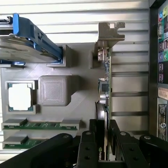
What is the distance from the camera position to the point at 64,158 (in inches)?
3.81

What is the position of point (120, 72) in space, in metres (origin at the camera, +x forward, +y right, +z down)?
(0.267, 0.071, -0.024)

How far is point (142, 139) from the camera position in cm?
9.7

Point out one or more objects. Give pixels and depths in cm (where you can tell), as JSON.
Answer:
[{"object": "grey fixture", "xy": [81, 104], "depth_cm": 27.0}, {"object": "gpu", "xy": [107, 87]}, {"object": "square silver processor chip", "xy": [19, 97], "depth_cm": 26.4}]

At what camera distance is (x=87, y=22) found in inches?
10.56

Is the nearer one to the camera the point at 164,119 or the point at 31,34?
the point at 31,34

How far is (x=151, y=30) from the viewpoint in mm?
239

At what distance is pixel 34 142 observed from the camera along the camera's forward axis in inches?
10.71

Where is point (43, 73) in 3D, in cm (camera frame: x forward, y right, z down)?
(27.4, -7.9, -2.0)

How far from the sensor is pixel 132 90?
26.7cm

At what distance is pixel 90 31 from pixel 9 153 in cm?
30.4

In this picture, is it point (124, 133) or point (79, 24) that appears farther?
point (79, 24)

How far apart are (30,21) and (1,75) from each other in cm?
20.5

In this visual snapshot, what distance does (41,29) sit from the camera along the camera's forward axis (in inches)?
10.95

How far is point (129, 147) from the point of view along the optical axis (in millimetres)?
84

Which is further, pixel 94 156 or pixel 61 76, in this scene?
pixel 61 76

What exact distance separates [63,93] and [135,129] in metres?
0.203

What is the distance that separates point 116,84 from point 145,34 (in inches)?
4.32
